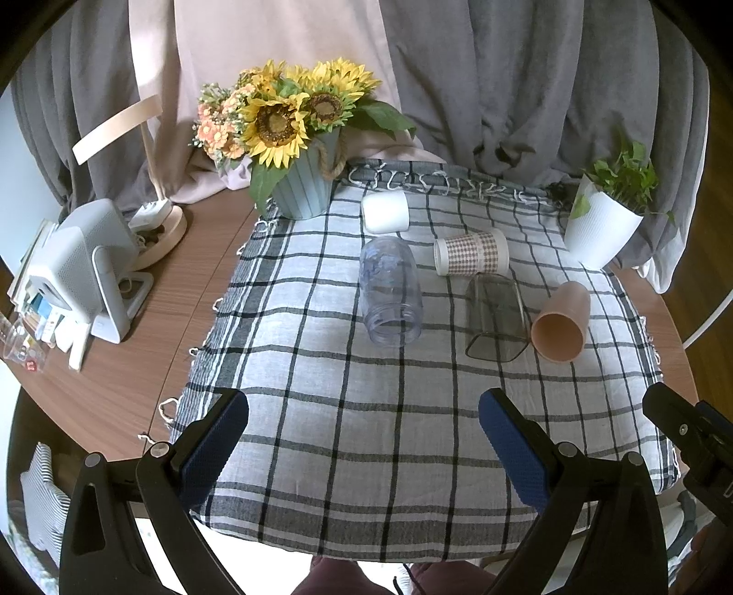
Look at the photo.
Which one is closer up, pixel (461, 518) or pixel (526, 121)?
pixel (461, 518)
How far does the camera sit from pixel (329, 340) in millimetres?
324
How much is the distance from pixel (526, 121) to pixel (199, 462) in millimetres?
613
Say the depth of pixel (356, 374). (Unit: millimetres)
300
